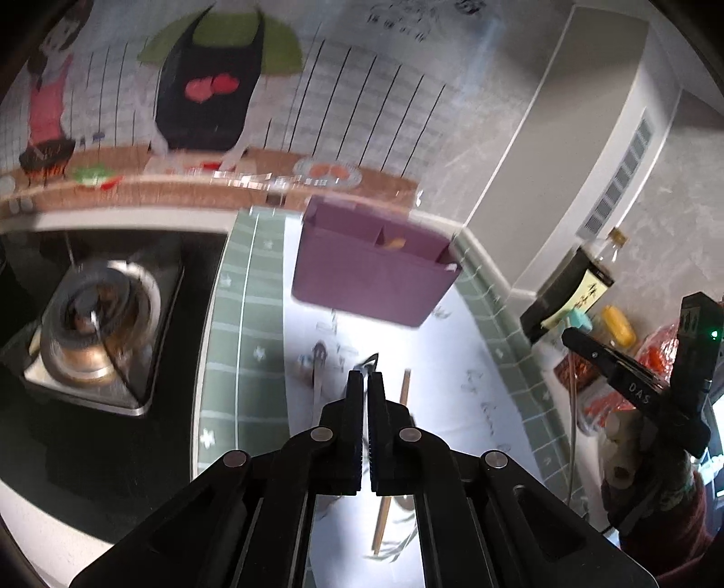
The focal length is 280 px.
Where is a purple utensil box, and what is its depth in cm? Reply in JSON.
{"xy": [365, 262], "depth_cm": 29.5}
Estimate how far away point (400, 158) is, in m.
0.433
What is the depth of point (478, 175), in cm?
47.7
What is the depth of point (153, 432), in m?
0.171
